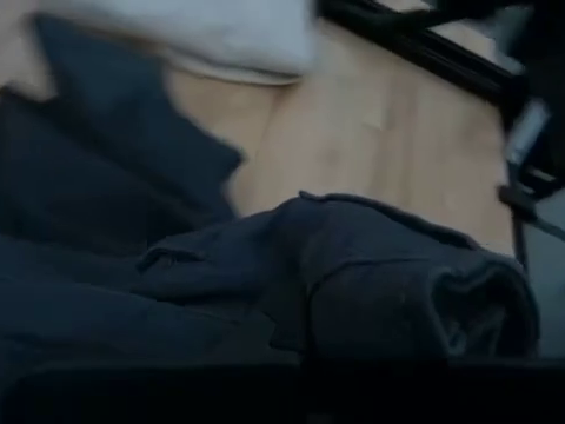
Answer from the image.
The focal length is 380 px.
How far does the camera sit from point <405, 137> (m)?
0.487
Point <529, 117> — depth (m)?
0.537
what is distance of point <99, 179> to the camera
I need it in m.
0.296
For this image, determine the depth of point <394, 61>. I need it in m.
0.556
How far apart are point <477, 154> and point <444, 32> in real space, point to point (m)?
0.257
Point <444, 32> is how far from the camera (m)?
0.645
